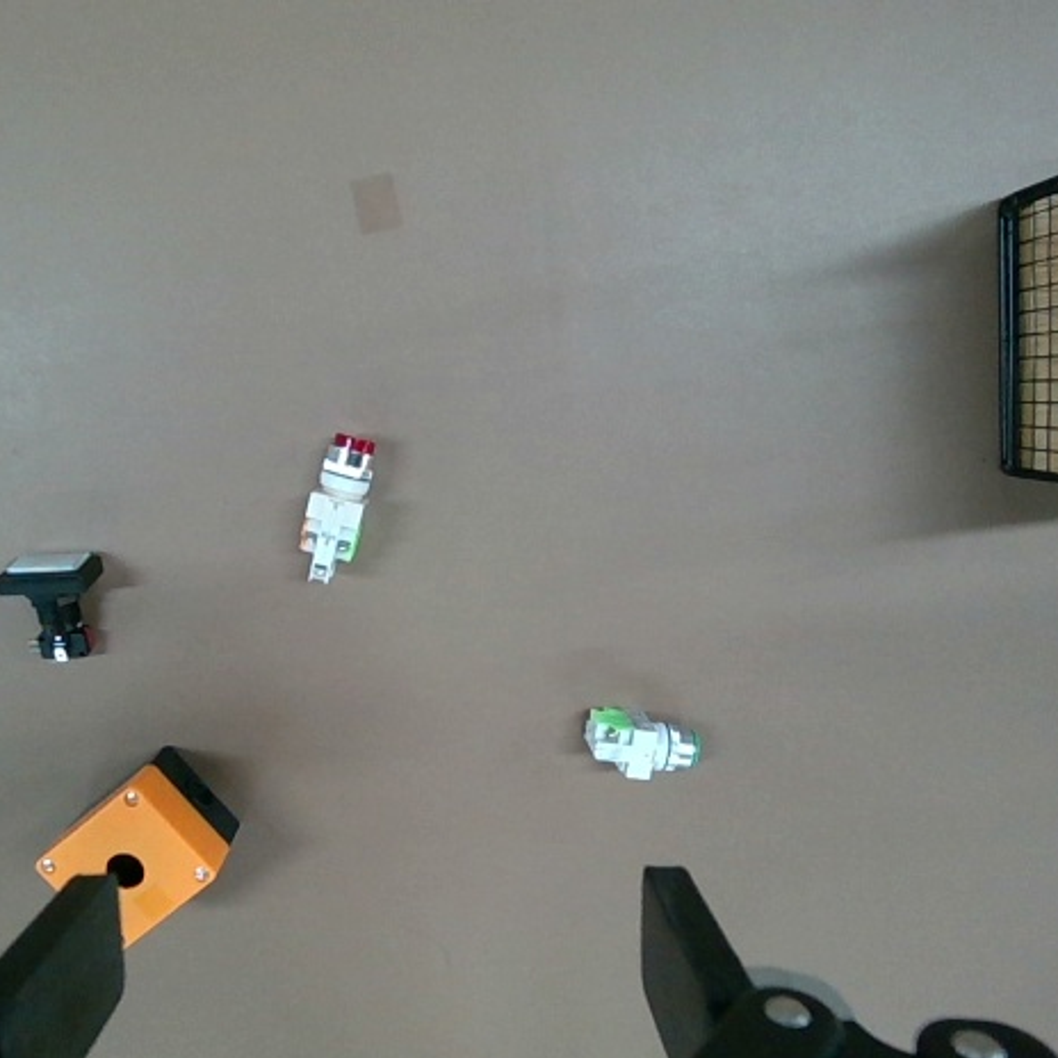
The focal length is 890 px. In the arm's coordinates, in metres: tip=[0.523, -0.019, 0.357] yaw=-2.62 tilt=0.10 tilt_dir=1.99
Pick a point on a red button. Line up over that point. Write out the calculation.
Red button: pixel (340, 502)
Spot straight below the gripper: (431, 549)
Gap right in the picture ≈ -0.050 m
Gap up in the picture ≈ 0.032 m
Picture right, in the arm's axes = (cos(yaw), sin(yaw)) = (cos(-2.62), sin(-2.62)) = (-0.867, -0.498)
Picture up, in the arm's axes = (-sin(yaw), cos(yaw)) = (0.498, -0.867)
Move = gap right · picture right + gap up · picture up = -0.050 · (-0.867, -0.498) + 0.032 · (0.498, -0.867) = (0.059, -0.003) m
New position = tip + move = (0.523, -0.019) + (0.059, -0.003) = (0.582, -0.022) m
Distance to move = √(0.059² + (-0.003)²) = 0.059 m
Lined up already (within 0.02 m)? 0.059 ≥ 0.02, so no
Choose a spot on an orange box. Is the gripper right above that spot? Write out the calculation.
Orange box: pixel (135, 849)
Spot straight below the gripper: (431, 549)
Gap right in the picture ≈ -0.165 m
Gap up in the picture ≈ -0.154 m
Picture right, in the arm's axes = (cos(yaw), sin(yaw)) = (cos(-2.62), sin(-2.62)) = (-0.867, -0.498)
Picture up, in the arm's axes = (-sin(yaw), cos(yaw)) = (0.498, -0.867)
Move = gap right · picture right + gap up · picture up = -0.165 · (-0.867, -0.498) + (-0.154) · (0.498, -0.867) = (0.066, 0.216) m
New position = tip + move = (0.523, -0.019) + (0.066, 0.216) = (0.589, 0.197) m
Distance to move = √(0.066² + 0.216²) = 0.226 m
Lined up (within 0.02 m)? 0.226 ≥ 0.02, so no
